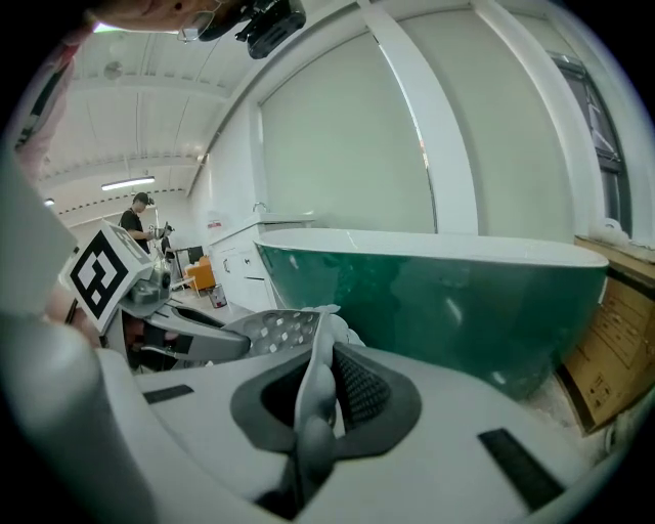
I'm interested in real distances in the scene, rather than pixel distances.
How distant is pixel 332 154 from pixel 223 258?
1.285 metres

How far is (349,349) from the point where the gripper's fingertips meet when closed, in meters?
0.024

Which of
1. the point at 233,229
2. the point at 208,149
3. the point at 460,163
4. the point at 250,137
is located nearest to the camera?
the point at 460,163

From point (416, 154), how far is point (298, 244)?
3.098ft

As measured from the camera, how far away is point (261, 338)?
0.516 ft

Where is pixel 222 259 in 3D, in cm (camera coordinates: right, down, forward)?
(-97.9, -7.3, 122.1)

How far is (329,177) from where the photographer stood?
3.811 feet

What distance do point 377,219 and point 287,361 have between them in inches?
43.99

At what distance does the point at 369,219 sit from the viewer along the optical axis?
3.559ft

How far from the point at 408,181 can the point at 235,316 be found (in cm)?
196.5

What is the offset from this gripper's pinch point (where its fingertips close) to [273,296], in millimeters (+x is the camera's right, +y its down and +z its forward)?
(-330, 117, 759)

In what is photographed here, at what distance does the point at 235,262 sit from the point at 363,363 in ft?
4.064

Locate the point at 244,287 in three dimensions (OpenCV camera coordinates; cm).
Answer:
(-67.1, 15.2, 109.0)

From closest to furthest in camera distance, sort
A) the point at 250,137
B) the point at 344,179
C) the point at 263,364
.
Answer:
the point at 263,364 < the point at 344,179 < the point at 250,137

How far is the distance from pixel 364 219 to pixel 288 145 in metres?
1.125

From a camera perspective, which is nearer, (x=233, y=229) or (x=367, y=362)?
(x=367, y=362)

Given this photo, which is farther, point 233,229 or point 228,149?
point 228,149

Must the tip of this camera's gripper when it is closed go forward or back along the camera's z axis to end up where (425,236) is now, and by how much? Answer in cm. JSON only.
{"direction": "forward", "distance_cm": 62.7}

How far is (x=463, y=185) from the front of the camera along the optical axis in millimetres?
592

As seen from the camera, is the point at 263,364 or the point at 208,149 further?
the point at 208,149

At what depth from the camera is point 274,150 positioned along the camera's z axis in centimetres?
139.7

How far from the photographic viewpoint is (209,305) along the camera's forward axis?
6.028 ft

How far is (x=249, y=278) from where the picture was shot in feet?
3.281

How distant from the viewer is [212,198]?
7.476ft

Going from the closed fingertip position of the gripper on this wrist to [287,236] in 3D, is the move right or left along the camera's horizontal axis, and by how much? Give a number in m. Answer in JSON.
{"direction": "left", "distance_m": 0.210}

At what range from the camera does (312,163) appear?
1.200 metres

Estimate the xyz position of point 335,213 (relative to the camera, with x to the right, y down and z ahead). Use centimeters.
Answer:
(3.5, -44.7, 122.5)
